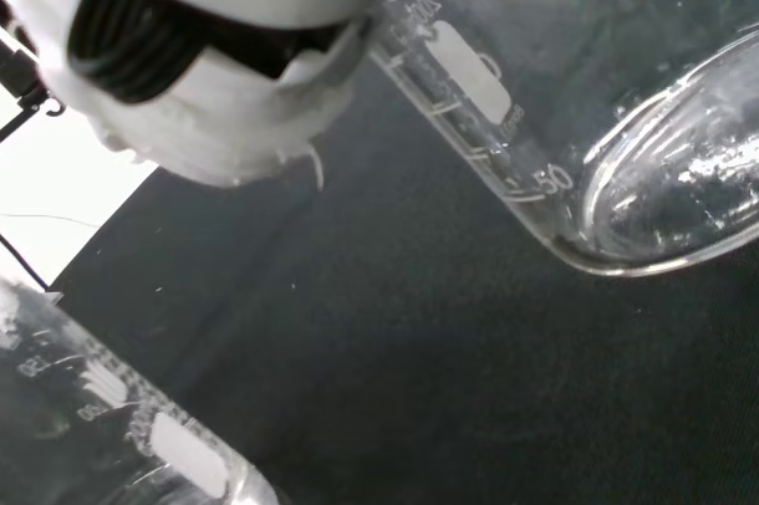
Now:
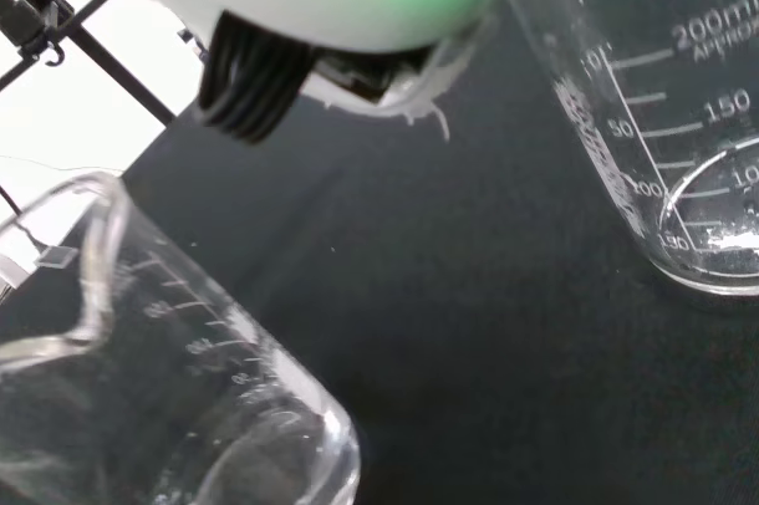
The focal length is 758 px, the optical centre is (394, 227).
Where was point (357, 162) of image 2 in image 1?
[329, 186]
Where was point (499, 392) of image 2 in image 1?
[458, 458]
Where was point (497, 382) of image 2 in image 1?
[456, 445]
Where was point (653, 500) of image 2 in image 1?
out of view
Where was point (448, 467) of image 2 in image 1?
out of view
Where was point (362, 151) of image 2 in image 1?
[335, 173]
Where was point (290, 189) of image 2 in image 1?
[259, 222]
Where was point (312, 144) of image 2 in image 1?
[287, 172]
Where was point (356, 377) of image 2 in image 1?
[298, 441]
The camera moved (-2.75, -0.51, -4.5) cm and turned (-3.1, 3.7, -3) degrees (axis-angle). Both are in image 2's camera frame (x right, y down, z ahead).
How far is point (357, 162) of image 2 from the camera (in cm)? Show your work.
Same point in image 1: (329, 186)
Lens distortion: small
Without the rotation = (329, 186) rotated by (3.1, -3.7, 3) degrees = (282, 140)
Disparity in x = 282 - 357 = -75 px
Pixels from centre = 282 - 394 = -112 px
Depth = (focal length * move right - pixels from centre * move ahead) / disparity = (758 * (-2.75) - (-112) * (-4.5)) / (-75) = (-2084.5 - 504) / (-75) = -2588.5 / (-75) = 34.5 cm
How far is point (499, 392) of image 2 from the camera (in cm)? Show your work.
Same point in image 1: (458, 458)
Lens distortion: small
Without the rotation = (458, 458) rotated by (3.1, -3.7, 3) degrees = (397, 415)
Disparity in x = 397 - 499 = -102 px
Pixels from centre = 397 - 394 = 3 px
Depth = (focal length * move right - pixels from centre * move ahead) / disparity = (758 * (-2.75) - 3 * (-4.5)) / (-102) = (-2084.5 - (-13.5)) / (-102) = -2071 / (-102) = 20.3 cm
